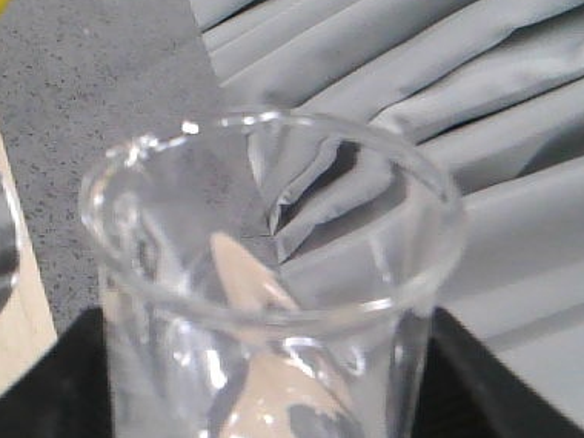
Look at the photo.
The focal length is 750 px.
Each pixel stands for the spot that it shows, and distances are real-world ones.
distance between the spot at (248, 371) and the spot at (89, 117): 41.6 cm
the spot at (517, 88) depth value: 56.9 cm
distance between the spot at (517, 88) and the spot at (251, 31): 24.5 cm
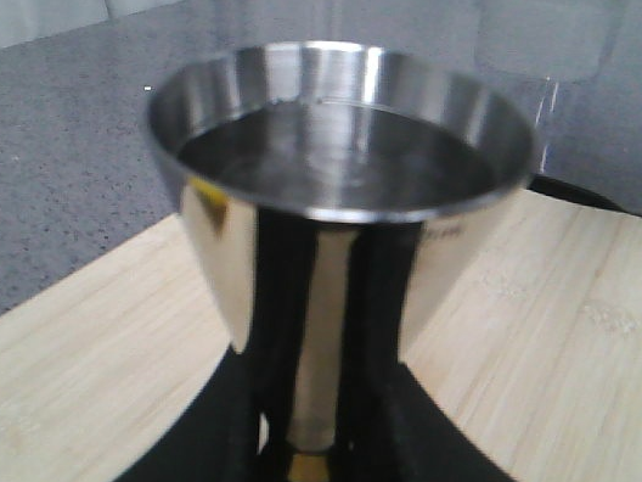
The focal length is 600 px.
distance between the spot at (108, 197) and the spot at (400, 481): 29.5 cm
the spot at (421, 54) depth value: 54.4 cm
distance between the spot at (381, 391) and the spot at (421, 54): 50.5 cm
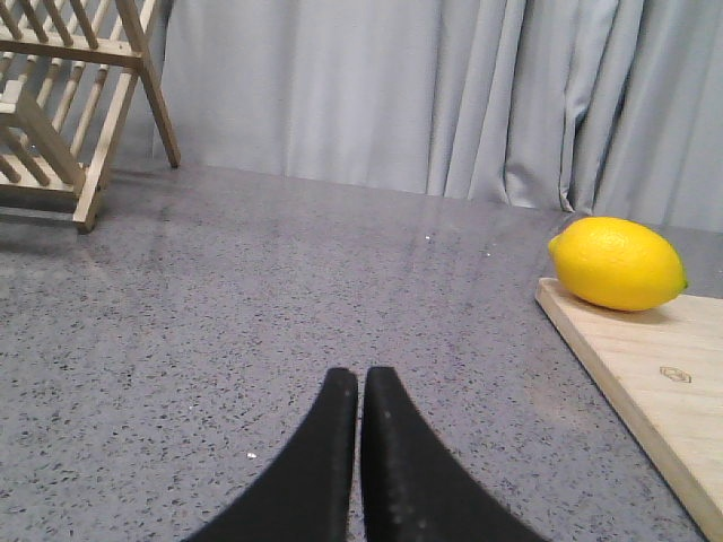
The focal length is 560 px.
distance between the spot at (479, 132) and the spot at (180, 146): 40.1 cm
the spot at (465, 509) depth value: 6.8 cm
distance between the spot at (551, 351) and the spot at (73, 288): 31.4 cm
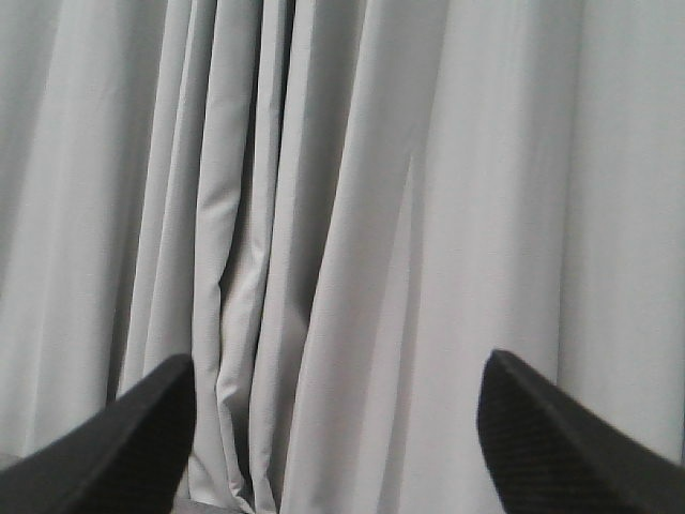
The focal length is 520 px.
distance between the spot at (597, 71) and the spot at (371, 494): 53.0 cm
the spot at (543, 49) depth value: 54.9 cm
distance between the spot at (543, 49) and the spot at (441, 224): 21.1 cm
